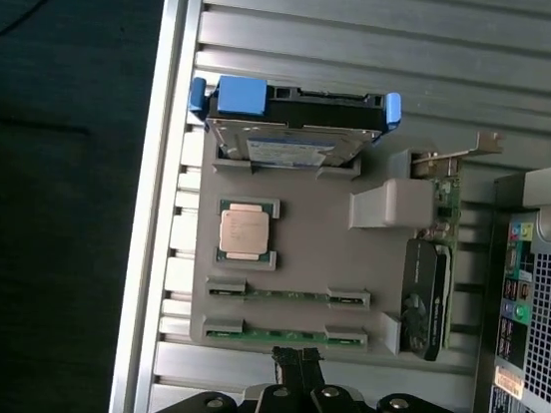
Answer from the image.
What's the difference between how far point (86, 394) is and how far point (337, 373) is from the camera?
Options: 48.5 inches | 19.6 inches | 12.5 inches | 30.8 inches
30.8 inches

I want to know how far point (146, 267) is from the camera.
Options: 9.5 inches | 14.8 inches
14.8 inches

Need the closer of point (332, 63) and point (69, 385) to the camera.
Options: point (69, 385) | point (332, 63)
point (332, 63)

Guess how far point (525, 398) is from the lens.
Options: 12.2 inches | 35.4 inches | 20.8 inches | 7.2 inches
12.2 inches

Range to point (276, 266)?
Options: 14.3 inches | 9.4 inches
14.3 inches

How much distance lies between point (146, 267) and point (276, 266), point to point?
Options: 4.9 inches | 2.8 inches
4.9 inches

